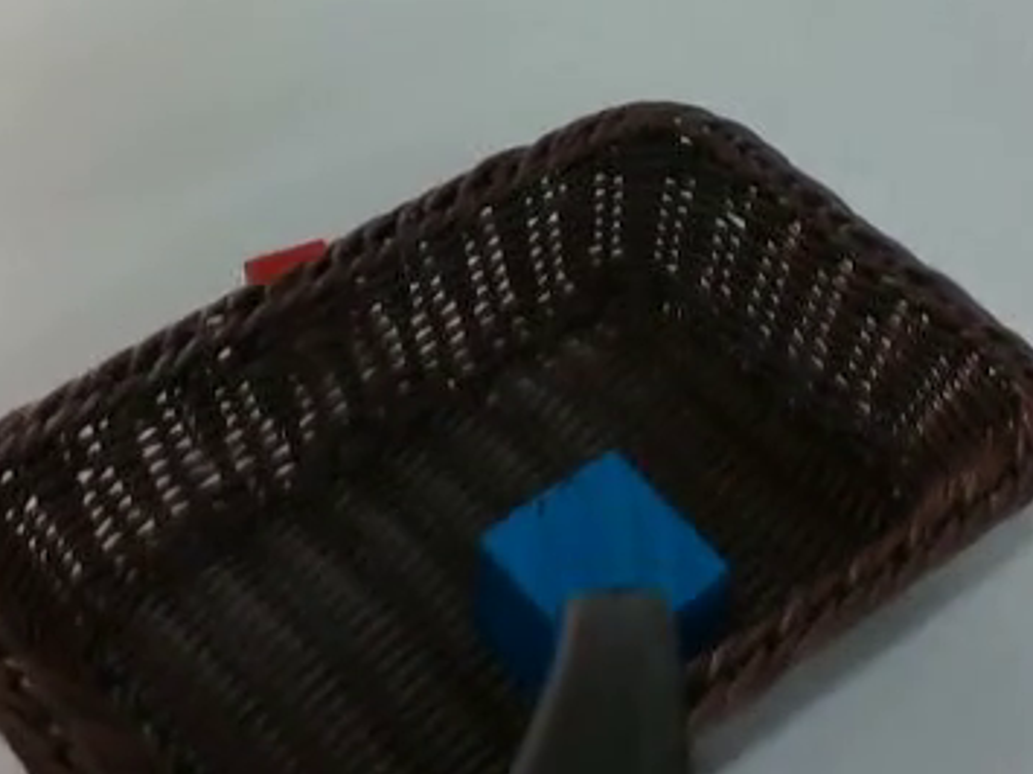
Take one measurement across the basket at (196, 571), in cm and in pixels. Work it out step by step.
True size ≈ 29.3 cm
Edges: (21, 755), (914, 260)
Size in the image = sqrt((914 - 21)^2 + (755 - 260)^2) = 1021 px
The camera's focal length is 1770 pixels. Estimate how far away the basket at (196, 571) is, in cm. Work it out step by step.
Distance from the camera = focal length * true size / size in the image = 1770 * 29.3 / 1021 = 50.8 cm
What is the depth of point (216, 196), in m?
0.667
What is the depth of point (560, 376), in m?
0.591
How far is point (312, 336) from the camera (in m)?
0.543
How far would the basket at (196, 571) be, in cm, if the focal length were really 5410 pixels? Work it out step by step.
Distance from the camera = focal length * true size / size in the image = 5410 * 29.3 / 1021 = 155.3 cm
